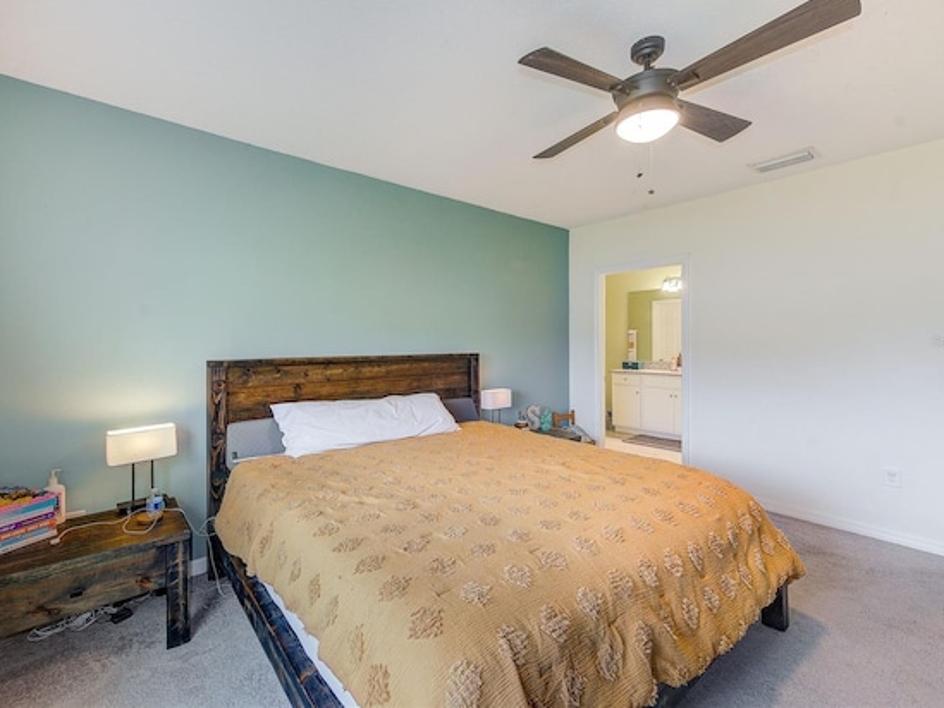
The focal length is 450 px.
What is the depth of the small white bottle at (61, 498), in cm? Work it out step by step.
Endpoints: (50, 471), (64, 521)
Physical size: about 23.5 cm
Apparent size = sqrt((64 - 50)^2 + (521 - 471)^2) = 52 px
Depth = focal length * physical size / apparent size = 450 * 23.5 / 52 = 203.4 cm
